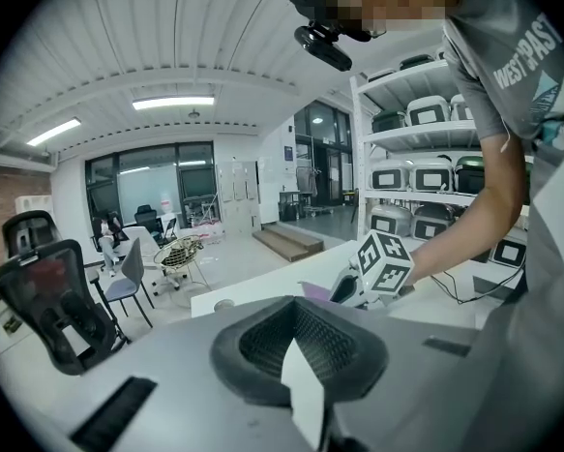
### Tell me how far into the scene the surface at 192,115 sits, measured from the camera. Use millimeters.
approx. 1877 millimeters

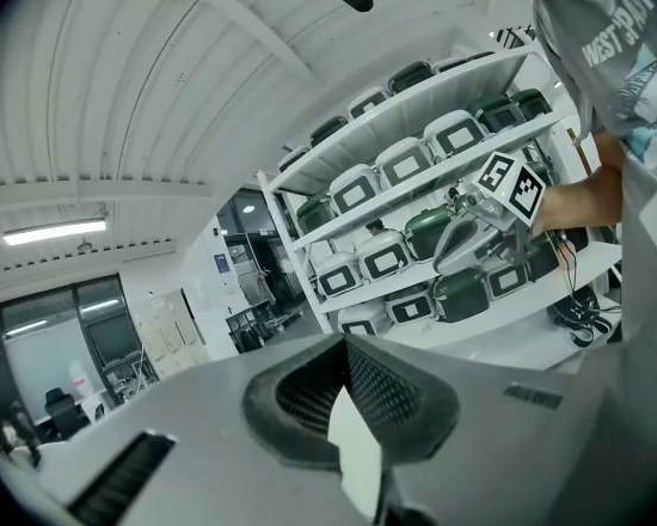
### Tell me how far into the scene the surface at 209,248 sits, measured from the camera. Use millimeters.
approx. 3848 millimeters

